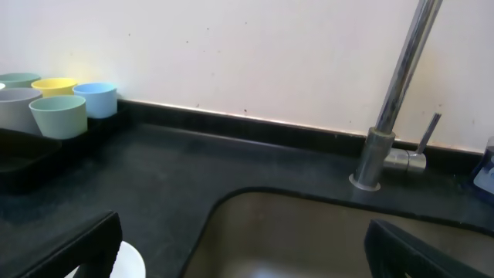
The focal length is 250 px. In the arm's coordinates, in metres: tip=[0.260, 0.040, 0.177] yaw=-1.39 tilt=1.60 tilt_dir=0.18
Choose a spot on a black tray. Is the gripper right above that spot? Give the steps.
Black tray: pixel (36, 150)
Going straight down, the gripper lands: below the image
Offset right in the image ~ -0.322 m
Offset up in the image ~ 0.260 m
Image right, in the arm's axes = (cos(yaw), sin(yaw)) = (cos(-1.39), sin(-1.39)) = (0.180, -0.984)
Image up, in the arm's axes = (-sin(yaw), cos(yaw)) = (0.984, 0.180)
Move = offset right * image right + offset up * image up = -0.322 * (0.180, -0.984) + 0.260 * (0.984, 0.180) = (0.198, 0.364) m
New position = tip + move = (0.260, 0.040) + (0.198, 0.364) = (0.458, 0.404) m
Length of the move = sqrt(0.198**2 + 0.364**2) = 0.414 m
Lined up (within 0.02 m)? 0.414 >= 0.02, so no
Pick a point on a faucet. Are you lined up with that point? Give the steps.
Faucet: pixel (380, 157)
Going straight down, the gripper lands: below the image
Offset right in the image ~ 0.204 m
Offset up in the image ~ 0.254 m
Image right, in the arm's axes = (cos(yaw), sin(yaw)) = (cos(-1.39), sin(-1.39)) = (0.180, -0.984)
Image up, in the arm's axes = (-sin(yaw), cos(yaw)) = (0.984, 0.180)
Move = offset right * image right + offset up * image up = 0.204 * (0.180, -0.984) + 0.254 * (0.984, 0.180) = (0.287, -0.155) m
New position = tip + move = (0.260, 0.040) + (0.287, -0.155) = (0.547, -0.115) m
Length of the move = sqrt(0.287**2 + (-0.155)**2) = 0.326 m
Lined up (within 0.02 m)? 0.326 >= 0.02, so no
